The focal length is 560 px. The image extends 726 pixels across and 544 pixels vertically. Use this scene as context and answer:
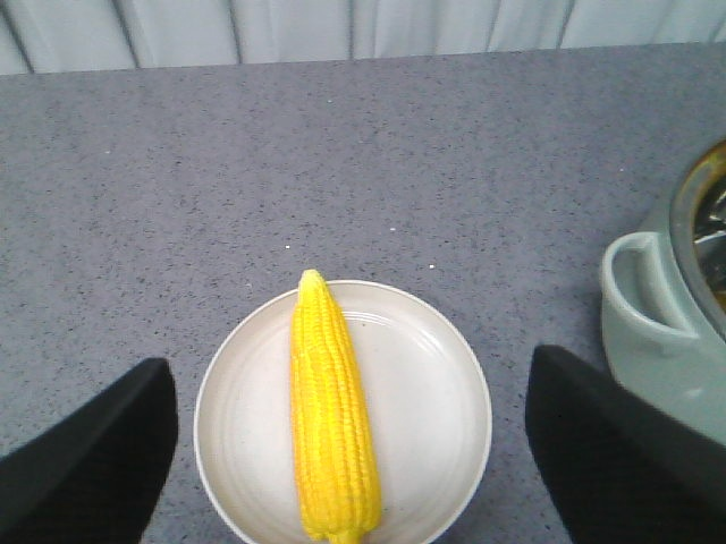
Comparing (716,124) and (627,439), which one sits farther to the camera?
(716,124)

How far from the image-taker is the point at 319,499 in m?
0.326

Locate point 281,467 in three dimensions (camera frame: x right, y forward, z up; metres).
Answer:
(-0.044, 0.372, -0.144)

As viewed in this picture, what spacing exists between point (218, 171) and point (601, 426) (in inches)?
19.75

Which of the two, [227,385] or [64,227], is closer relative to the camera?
[227,385]

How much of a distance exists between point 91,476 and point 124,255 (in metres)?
0.437

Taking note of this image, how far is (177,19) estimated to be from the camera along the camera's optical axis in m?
0.609

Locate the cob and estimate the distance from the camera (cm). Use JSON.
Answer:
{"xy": [331, 409], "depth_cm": 35.2}

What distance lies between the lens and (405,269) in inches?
18.65

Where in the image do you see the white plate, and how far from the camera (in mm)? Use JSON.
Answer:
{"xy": [448, 387], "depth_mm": 398}

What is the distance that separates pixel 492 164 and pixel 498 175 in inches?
0.57

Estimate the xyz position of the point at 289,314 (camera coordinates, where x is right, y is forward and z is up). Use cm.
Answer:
(-4.5, 42.7, -5.0)

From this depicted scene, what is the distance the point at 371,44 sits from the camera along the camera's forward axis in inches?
25.46

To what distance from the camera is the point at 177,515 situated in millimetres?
363

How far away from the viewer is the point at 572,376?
99mm

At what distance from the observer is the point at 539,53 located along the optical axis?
2.140ft

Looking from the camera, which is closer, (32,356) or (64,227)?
(32,356)

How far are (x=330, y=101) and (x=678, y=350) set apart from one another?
420 millimetres

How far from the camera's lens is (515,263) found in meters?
0.473
